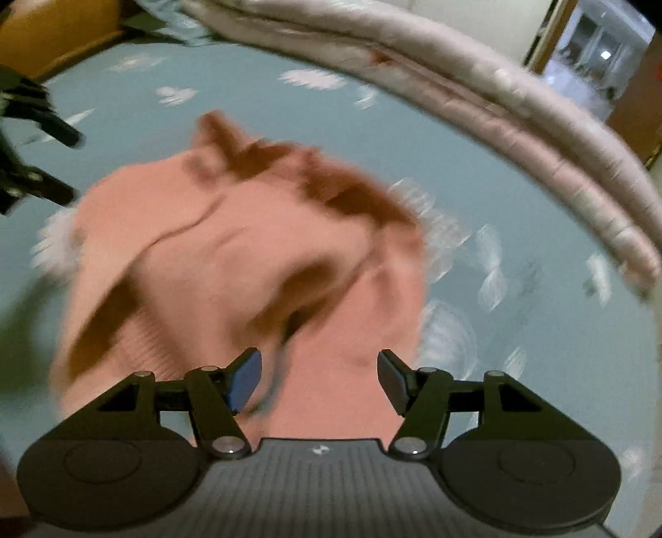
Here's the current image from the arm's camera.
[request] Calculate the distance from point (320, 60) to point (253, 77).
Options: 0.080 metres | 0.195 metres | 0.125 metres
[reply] 0.195 metres
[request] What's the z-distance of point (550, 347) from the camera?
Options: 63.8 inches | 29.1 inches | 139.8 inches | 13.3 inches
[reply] 13.3 inches
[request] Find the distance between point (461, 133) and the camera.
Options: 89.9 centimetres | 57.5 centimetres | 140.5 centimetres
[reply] 57.5 centimetres
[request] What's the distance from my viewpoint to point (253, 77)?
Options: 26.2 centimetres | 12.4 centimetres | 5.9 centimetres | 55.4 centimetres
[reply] 55.4 centimetres
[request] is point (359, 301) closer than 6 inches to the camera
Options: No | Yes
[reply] No
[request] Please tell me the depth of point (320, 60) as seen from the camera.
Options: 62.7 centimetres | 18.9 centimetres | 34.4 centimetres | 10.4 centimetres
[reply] 62.7 centimetres
